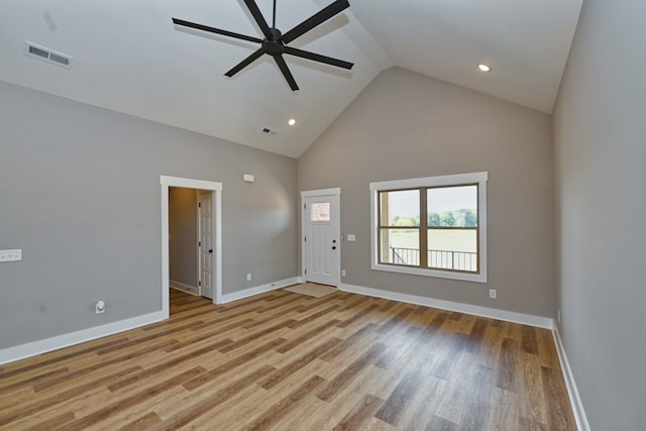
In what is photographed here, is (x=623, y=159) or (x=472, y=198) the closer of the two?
(x=623, y=159)

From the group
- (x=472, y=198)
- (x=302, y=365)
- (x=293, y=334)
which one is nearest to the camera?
(x=302, y=365)

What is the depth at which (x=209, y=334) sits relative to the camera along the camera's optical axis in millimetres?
3674

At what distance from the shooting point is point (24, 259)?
10.1 ft

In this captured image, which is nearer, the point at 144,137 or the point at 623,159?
the point at 623,159

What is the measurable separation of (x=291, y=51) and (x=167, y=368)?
11.3ft

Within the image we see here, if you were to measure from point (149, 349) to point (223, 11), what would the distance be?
4.10 meters

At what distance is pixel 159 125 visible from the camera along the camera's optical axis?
13.9 feet

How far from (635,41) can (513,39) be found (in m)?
1.83

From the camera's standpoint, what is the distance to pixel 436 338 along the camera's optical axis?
11.4ft

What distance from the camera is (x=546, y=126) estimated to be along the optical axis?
3.71m

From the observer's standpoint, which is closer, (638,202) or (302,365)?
(638,202)

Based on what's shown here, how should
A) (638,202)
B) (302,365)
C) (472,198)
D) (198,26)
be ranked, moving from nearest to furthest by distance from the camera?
(638,202), (198,26), (302,365), (472,198)

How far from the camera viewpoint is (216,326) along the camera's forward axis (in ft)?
12.9

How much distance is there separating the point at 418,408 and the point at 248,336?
2220mm

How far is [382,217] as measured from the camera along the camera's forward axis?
5.46 metres

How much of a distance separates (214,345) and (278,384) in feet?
3.96

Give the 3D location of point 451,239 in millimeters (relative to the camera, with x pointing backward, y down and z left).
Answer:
(-4578, 406, -2159)

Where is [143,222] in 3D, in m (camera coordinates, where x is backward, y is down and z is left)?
(-4.04, 0.10, 2.65)

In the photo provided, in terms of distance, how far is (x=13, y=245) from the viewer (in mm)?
3023

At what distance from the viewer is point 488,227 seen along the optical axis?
4172 millimetres

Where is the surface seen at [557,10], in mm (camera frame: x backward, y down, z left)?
(-1990, -1495, -1712)

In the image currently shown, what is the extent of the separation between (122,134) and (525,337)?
6029 millimetres
